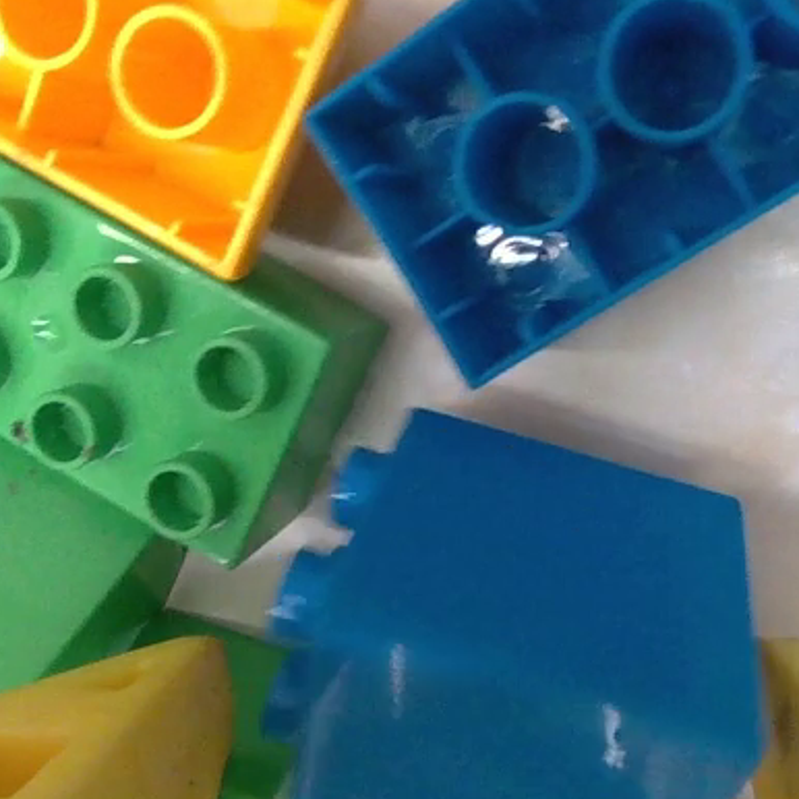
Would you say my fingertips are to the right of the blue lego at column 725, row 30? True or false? False.
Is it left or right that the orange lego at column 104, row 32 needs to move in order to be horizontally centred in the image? Right.
